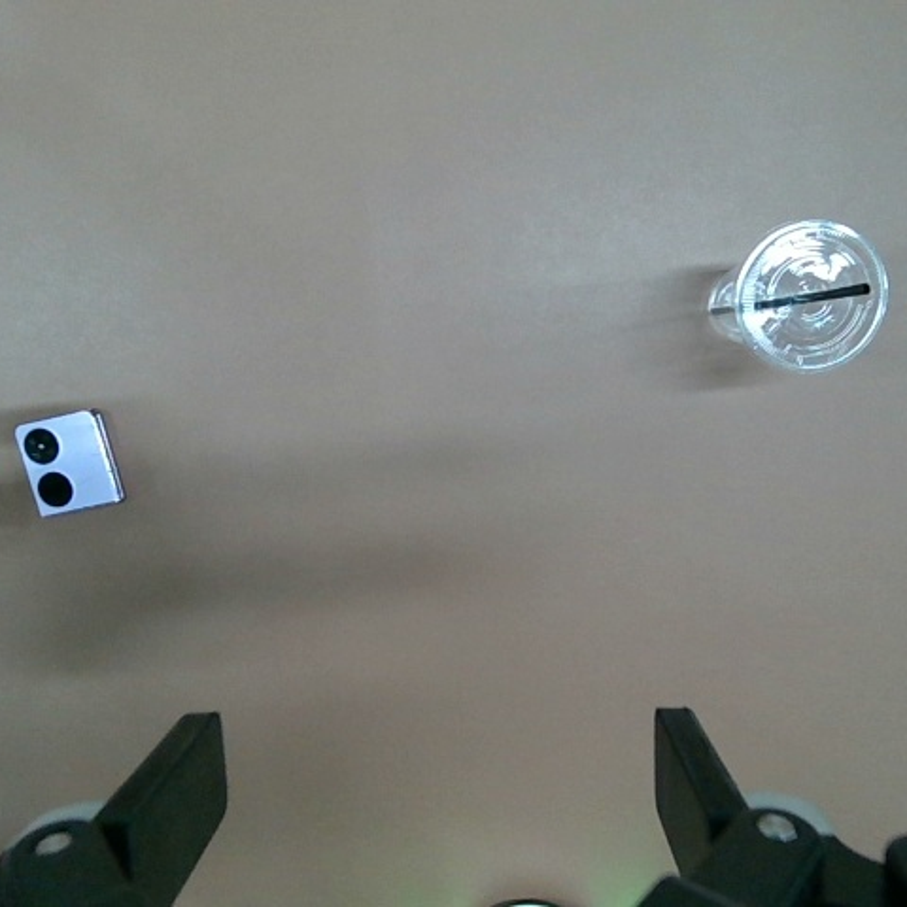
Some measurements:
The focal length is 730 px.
true width of the phone	3.1 in
lens-to-phone distance	25.3 in
